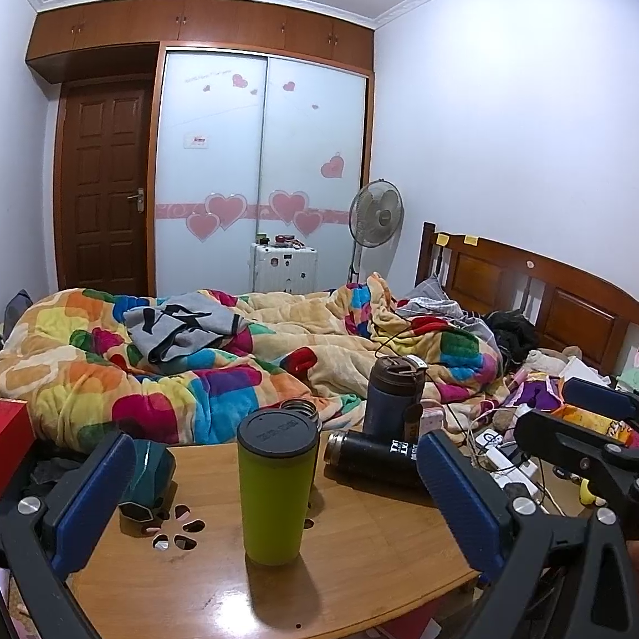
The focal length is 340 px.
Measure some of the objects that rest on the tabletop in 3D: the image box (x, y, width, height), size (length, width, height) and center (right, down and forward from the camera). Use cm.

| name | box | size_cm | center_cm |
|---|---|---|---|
| green tumbler | [237, 409, 81, 157] | [5.9, 5.9, 18.2] | [-4.0, 17.5, 28.1] |

